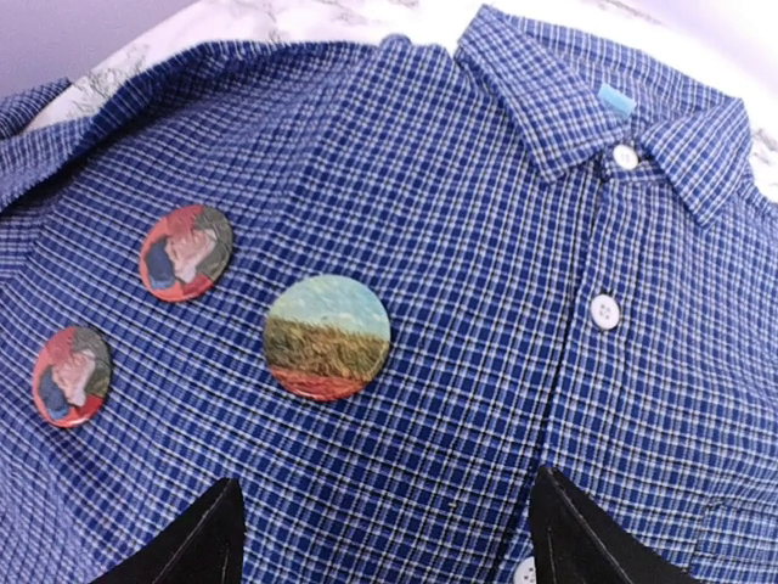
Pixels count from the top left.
- Tool tip moves 0.18 metres along its heading. Still short of the orange-rimmed badge near (187,248) afterwards?
[1] Yes
[2] No
- [2]
- Tool tip moves 0.063 metres along its heading. Still short of the collar near (525,57) afterwards?
[1] No
[2] Yes
- [2]
- Tool tip moves 0.07 metres along its heading. Still short of the garment near (457,183) afterwards?
[1] Yes
[2] No
- [1]
